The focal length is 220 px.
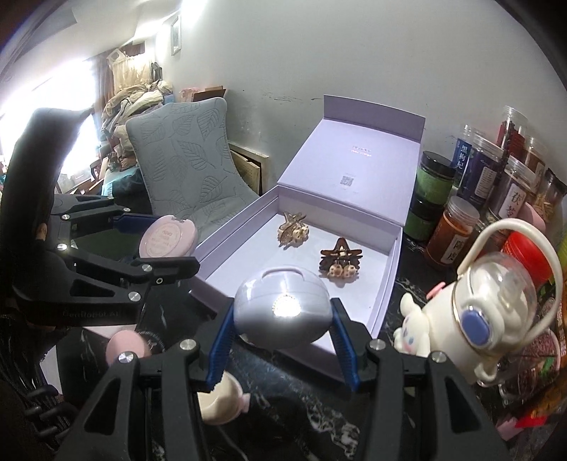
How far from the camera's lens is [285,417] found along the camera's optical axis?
0.165m

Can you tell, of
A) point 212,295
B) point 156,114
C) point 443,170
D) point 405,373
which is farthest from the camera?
point 156,114

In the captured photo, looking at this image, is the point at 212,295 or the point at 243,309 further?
the point at 212,295

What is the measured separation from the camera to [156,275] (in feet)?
0.408

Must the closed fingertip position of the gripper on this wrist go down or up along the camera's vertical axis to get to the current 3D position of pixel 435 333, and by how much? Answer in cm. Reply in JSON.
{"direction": "down", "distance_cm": 3.1}

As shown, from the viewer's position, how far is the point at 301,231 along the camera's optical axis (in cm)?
33.1

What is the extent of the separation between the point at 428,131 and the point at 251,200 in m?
0.740

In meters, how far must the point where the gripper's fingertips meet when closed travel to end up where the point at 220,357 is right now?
0.058

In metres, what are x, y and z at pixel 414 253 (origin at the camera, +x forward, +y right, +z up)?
(0.336, 0.236, -0.013)

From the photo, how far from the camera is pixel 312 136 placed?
0.405m

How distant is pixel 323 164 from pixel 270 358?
0.319m

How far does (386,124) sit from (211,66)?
113.5 centimetres

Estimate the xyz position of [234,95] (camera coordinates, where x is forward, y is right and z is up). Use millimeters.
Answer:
(856, -227, 724)

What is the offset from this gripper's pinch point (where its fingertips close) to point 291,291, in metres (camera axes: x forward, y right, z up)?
(-0.038, 0.003, 0.017)

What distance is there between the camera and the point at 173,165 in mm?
718

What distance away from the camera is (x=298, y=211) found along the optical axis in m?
0.380

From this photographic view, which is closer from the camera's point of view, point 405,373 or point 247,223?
point 405,373

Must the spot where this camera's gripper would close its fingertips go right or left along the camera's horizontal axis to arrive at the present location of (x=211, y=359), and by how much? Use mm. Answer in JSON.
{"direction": "left", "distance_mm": 27}

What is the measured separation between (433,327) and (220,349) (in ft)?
0.510

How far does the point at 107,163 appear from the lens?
165.5cm

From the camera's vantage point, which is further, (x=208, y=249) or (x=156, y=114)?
(x=156, y=114)

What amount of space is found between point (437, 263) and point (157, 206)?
2.817ft

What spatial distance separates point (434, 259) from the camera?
0.298 m

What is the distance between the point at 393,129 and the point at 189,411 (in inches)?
19.74

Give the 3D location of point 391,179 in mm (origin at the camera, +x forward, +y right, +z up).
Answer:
(322, 185, 110)

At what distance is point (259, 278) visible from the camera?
0.100 meters

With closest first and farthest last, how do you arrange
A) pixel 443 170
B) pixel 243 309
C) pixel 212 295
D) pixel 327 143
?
pixel 243 309 → pixel 212 295 → pixel 443 170 → pixel 327 143
